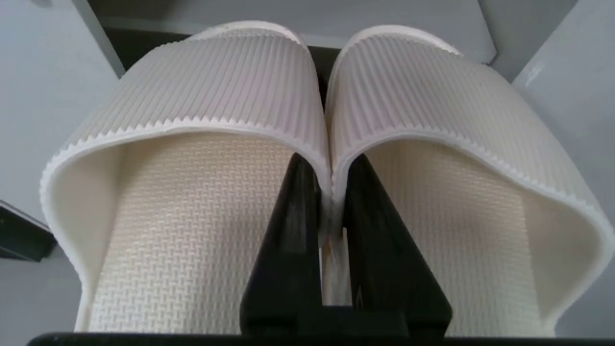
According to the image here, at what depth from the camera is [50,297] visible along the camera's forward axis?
75.4 cm

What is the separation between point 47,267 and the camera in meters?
0.79

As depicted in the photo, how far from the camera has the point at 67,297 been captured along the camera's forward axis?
0.76 m

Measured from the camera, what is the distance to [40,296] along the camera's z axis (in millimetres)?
755

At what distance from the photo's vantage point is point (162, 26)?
31.4 cm

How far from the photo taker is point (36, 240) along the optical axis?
2.439 ft
